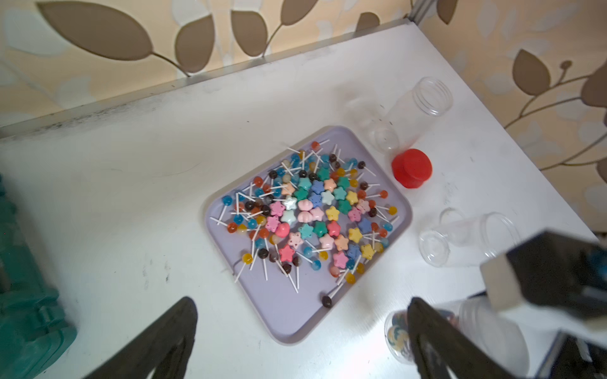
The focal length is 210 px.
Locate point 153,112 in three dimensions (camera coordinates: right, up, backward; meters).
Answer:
(-0.251, 0.121, -0.356)

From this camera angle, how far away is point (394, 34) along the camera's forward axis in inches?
23.04

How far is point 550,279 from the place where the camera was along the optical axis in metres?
0.127

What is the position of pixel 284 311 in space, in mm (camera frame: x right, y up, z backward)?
(-26, -161, -298)

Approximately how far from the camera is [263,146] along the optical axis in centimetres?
38.0

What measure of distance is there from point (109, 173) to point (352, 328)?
0.414 m

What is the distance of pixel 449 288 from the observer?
0.366 m

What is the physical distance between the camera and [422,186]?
0.429 meters

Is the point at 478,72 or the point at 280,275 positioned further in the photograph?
the point at 478,72

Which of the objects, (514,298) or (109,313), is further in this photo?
(109,313)

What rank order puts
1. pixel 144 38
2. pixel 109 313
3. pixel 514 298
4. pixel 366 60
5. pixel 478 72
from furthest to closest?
pixel 478 72 > pixel 366 60 > pixel 144 38 > pixel 109 313 > pixel 514 298

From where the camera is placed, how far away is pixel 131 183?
31.1 cm

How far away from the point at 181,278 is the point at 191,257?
1.02 inches

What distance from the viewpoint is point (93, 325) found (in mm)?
250

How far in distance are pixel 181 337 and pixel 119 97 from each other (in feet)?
1.399

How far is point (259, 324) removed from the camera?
0.943 ft

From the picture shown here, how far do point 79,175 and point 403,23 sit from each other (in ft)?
2.728
